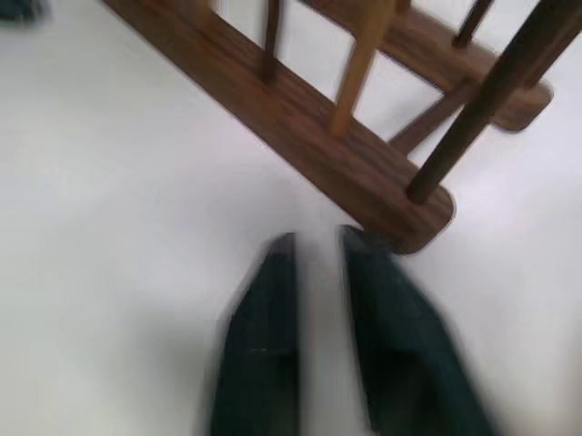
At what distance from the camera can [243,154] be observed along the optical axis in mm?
142

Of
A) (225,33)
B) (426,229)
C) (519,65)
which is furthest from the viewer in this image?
(225,33)

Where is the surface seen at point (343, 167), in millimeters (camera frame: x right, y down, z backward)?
(19, -18, -125)

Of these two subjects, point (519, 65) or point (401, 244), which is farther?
point (401, 244)

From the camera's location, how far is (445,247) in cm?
12.6

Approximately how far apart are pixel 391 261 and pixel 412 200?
45 millimetres

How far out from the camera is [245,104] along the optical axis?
5.74 inches

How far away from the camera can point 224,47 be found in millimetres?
152

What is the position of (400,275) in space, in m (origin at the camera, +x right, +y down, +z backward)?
(0.023, 0.011, -0.073)

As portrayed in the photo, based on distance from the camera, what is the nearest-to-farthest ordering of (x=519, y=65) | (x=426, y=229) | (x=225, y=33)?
1. (x=519, y=65)
2. (x=426, y=229)
3. (x=225, y=33)

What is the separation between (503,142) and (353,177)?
0.291 ft

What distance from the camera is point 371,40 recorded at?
103mm

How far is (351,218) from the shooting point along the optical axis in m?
0.130

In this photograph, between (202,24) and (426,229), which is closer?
(426,229)

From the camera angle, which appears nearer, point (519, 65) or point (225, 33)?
point (519, 65)

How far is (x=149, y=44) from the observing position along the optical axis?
17.3cm

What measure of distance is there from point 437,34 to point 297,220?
0.135m

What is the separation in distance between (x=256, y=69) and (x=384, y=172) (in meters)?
0.069

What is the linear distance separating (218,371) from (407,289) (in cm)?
3.8

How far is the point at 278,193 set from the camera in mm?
133

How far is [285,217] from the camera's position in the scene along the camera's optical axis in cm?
12.7

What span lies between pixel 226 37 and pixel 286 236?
0.360 feet

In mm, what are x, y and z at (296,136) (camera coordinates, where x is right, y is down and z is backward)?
(3, -31, -133)
